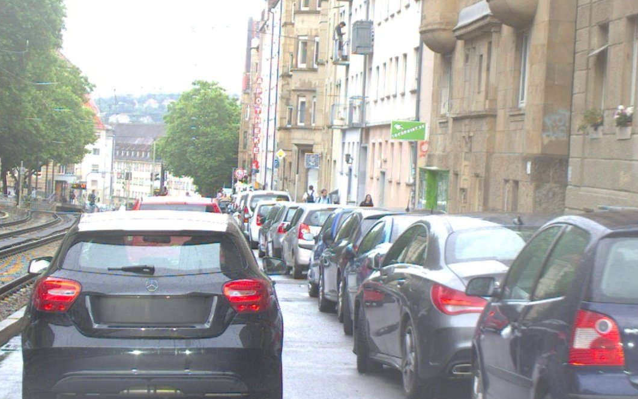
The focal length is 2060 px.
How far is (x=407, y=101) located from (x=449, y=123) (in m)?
12.9

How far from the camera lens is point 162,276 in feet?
43.2

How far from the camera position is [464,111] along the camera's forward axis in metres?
54.3

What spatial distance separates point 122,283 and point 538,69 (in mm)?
29704

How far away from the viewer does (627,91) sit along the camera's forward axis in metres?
32.4

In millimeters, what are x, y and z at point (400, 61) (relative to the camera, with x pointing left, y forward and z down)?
(-2821, 71822, -4776)

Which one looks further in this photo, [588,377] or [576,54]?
[576,54]

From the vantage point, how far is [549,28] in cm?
4032

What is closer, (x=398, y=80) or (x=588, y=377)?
(x=588, y=377)

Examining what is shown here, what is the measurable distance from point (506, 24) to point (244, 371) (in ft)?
108

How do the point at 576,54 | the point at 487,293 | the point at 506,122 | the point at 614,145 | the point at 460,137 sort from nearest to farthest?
the point at 487,293
the point at 614,145
the point at 576,54
the point at 506,122
the point at 460,137

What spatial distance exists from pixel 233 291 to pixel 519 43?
31732mm

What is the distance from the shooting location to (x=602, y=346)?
9836mm

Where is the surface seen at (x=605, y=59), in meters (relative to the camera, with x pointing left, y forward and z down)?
(-4.73, 34.26, -2.30)

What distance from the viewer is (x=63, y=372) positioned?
42.7ft

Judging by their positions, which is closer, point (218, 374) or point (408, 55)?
point (218, 374)

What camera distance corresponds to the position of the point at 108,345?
13.1 m

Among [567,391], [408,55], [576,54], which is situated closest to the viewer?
[567,391]

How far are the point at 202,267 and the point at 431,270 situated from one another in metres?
2.68

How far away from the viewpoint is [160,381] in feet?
43.0

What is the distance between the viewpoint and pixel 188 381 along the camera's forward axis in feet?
42.9

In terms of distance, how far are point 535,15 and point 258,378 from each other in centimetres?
2815

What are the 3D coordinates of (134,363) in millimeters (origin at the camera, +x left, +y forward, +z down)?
(1171, 12991, 1037)
